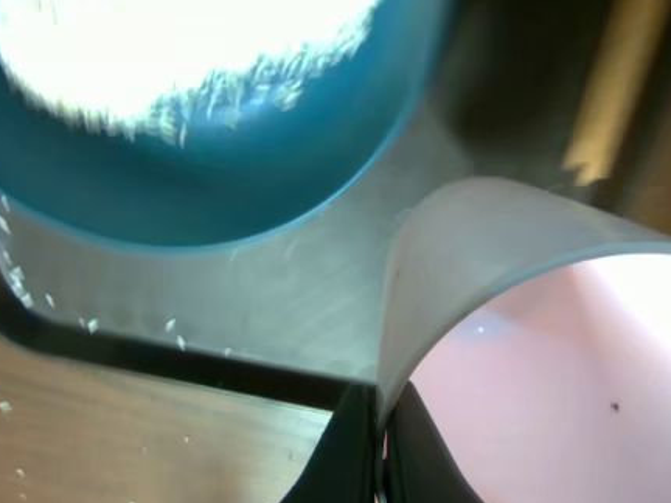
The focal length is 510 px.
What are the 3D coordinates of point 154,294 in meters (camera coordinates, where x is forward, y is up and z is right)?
(0.260, -0.021, -0.090)

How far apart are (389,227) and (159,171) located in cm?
10.3

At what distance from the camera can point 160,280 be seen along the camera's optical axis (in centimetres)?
25.6

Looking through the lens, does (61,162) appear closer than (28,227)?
Yes

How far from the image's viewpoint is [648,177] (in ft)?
0.686

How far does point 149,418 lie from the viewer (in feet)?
0.974

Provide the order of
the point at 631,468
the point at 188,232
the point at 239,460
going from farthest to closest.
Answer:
the point at 239,460 → the point at 188,232 → the point at 631,468

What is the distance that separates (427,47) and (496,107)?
61mm

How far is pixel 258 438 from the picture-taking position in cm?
29.3

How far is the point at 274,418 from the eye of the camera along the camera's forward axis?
28.6 cm

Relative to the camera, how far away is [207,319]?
26.1 cm

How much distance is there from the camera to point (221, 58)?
204 mm

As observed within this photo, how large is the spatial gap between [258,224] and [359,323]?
0.090 metres

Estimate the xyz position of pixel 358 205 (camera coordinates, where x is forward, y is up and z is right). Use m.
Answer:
(0.228, 0.021, 0.011)

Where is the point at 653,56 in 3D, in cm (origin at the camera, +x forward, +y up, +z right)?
(18.8, 7.7, 12.6)

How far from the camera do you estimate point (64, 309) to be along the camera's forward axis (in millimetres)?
269

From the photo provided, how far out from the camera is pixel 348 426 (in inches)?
3.03

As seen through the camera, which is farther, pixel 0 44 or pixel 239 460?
pixel 239 460

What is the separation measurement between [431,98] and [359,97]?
33mm

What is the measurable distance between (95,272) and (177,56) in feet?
0.386

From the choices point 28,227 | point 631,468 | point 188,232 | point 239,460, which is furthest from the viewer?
point 239,460

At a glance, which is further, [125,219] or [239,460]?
[239,460]

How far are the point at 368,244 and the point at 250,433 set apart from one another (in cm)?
13.7
